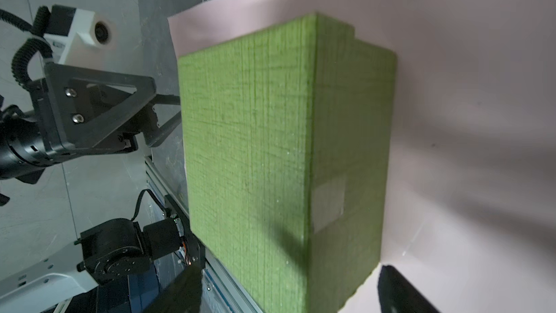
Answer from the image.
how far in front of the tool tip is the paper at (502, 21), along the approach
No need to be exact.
4 cm.
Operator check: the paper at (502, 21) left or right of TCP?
Going by the photo, right.
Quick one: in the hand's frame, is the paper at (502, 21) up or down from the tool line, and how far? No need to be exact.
Shift 9 cm up.
